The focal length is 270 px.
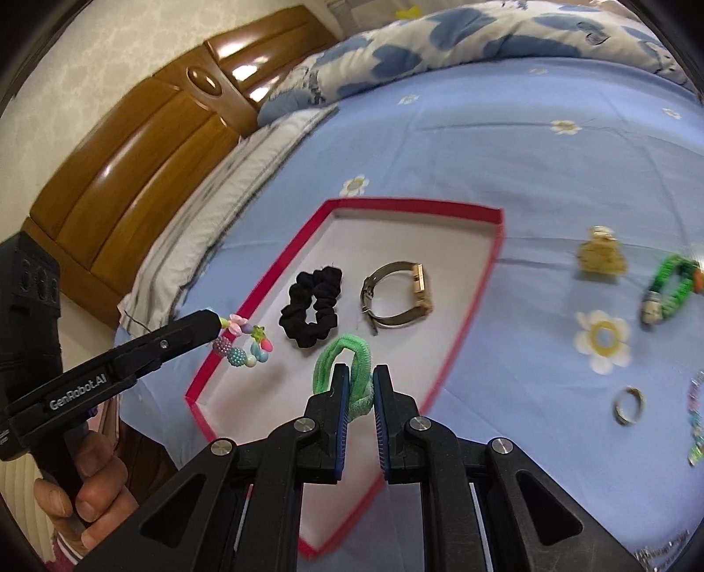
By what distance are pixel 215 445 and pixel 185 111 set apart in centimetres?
106.9

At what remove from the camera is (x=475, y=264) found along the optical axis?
204mm

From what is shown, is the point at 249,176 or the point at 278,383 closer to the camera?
the point at 278,383

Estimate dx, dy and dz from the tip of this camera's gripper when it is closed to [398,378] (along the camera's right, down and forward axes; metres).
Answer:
(0.028, 0.017, 0.053)

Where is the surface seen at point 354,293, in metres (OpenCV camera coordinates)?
(-0.003, -0.007, 0.245)

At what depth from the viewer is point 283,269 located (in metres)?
0.293

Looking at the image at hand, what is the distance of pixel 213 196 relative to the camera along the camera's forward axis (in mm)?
503

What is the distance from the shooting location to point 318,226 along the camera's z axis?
12.39 inches

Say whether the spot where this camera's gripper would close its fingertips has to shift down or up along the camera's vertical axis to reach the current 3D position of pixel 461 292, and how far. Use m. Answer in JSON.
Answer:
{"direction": "up", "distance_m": 0.043}

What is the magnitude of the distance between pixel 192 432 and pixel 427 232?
13.08 inches

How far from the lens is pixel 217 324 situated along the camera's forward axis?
5.95 inches

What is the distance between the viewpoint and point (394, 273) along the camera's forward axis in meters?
0.237

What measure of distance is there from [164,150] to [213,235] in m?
0.534

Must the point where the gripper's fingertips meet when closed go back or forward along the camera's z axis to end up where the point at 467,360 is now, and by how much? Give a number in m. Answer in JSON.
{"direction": "forward", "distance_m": 0.037}

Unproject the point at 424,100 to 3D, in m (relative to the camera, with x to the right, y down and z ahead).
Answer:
(0.134, -0.406, 0.422)

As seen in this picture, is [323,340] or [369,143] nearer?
[323,340]

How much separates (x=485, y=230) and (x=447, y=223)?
38 millimetres

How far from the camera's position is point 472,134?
29.6cm

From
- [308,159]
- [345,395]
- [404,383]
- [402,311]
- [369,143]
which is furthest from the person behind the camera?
[308,159]

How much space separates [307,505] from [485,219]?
26.7 cm

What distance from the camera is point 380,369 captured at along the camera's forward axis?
0.116 meters

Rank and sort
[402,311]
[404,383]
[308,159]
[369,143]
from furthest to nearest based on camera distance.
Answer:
[308,159], [369,143], [402,311], [404,383]

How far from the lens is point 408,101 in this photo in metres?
0.448

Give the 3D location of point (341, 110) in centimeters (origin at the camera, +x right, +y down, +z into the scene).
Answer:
(-4.6, -52.9, 61.2)

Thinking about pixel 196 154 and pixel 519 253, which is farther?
pixel 196 154

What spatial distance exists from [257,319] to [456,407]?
0.218m

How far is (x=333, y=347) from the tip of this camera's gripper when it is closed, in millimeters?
20
